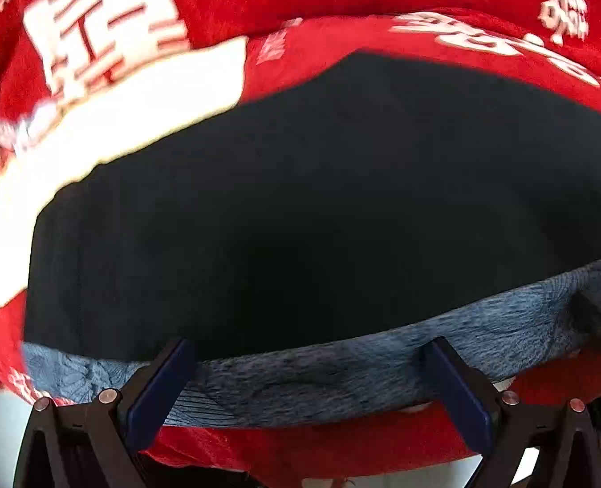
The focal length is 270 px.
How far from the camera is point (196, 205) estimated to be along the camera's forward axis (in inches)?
5.47

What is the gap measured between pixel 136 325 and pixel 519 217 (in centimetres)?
20.3

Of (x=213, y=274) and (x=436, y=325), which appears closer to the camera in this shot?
(x=436, y=325)

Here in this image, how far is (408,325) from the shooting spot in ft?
0.317

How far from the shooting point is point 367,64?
0.152 meters

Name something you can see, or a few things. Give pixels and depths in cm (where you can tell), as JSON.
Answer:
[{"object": "red plush blanket", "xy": [350, 0]}, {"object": "dark pants", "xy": [327, 205], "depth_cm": 12.2}]

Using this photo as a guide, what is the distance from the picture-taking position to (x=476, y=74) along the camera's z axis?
13.6 cm

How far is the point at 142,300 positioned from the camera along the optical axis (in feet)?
0.417

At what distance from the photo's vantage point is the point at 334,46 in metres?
0.242

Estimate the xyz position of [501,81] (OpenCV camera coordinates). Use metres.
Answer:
(0.141, -0.119, 0.130)

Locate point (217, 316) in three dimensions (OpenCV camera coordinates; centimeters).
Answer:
(-3.6, 3.2, 11.4)

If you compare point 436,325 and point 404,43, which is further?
point 404,43

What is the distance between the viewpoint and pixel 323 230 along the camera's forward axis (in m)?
0.118

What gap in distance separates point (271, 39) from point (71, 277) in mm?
378

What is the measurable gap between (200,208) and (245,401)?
3.86 inches

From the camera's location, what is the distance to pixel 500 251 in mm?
98

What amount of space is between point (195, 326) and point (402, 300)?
9.0 centimetres

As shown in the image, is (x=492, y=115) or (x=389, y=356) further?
(x=492, y=115)
